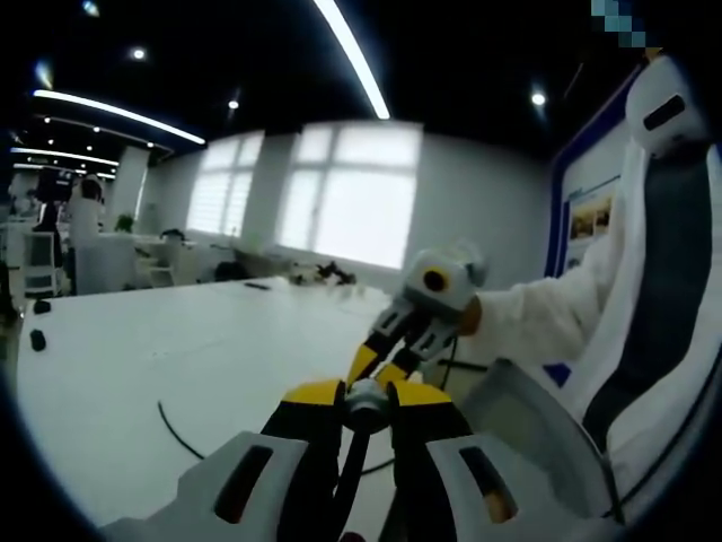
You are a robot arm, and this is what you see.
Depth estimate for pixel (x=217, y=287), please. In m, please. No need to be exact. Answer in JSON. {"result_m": 1.1}
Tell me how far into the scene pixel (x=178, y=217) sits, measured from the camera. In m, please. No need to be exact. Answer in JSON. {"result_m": 3.4}
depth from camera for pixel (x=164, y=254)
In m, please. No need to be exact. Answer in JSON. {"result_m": 2.1}
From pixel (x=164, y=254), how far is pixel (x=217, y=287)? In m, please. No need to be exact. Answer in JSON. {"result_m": 1.9}
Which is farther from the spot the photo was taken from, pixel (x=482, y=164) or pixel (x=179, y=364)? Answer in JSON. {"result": "pixel (x=482, y=164)"}
